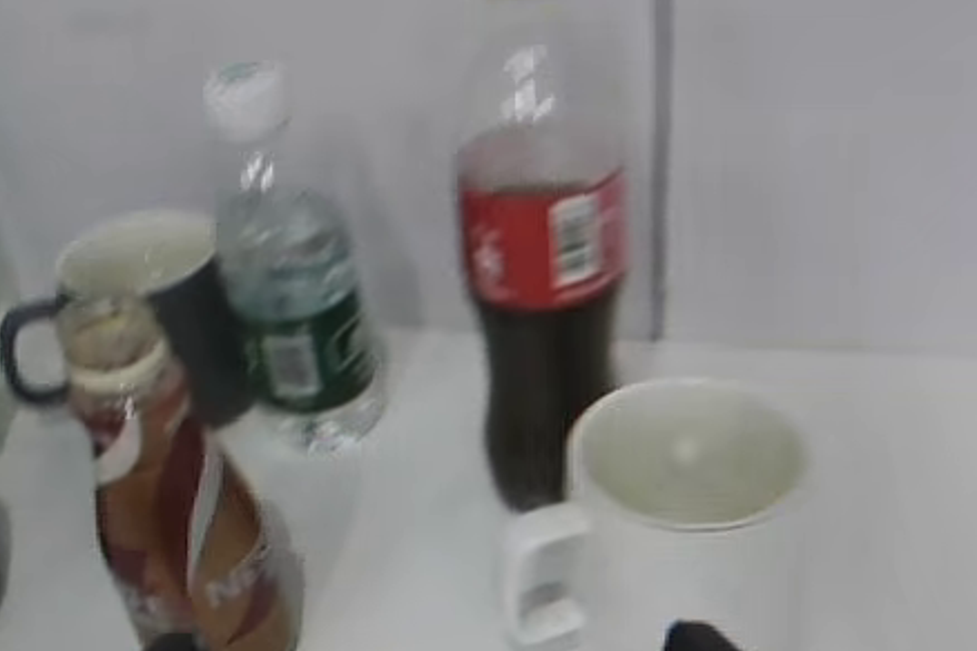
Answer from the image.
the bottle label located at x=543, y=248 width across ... 2.2 inches
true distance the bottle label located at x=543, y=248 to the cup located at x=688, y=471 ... 3.8 inches
